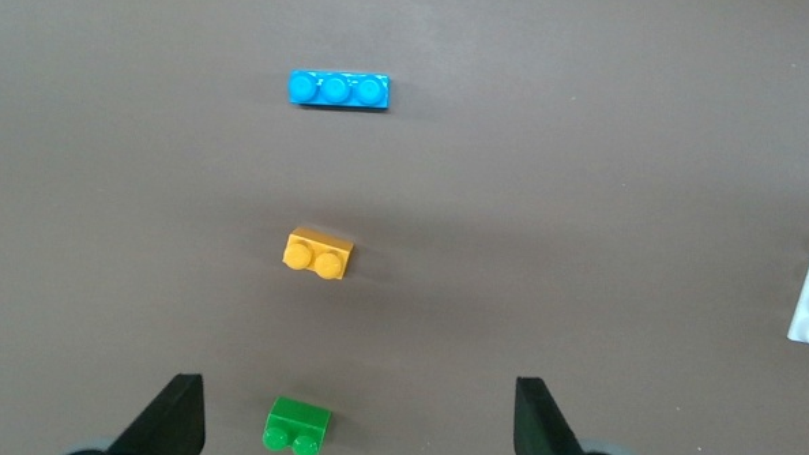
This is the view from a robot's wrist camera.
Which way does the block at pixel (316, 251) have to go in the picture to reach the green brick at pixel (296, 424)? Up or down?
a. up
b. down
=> b.
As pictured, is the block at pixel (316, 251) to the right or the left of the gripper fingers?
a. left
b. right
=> a.
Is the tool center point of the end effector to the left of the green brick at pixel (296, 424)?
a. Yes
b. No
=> b.
